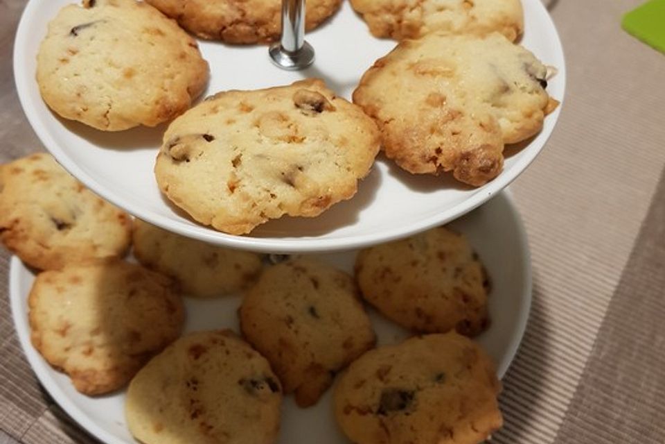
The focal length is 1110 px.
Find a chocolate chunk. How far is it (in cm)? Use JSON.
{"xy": [259, 385], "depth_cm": 44.2}
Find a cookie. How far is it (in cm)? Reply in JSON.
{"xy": [265, 155], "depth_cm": 34.8}
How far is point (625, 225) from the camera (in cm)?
56.3
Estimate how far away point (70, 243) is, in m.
0.482
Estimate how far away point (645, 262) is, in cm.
54.5
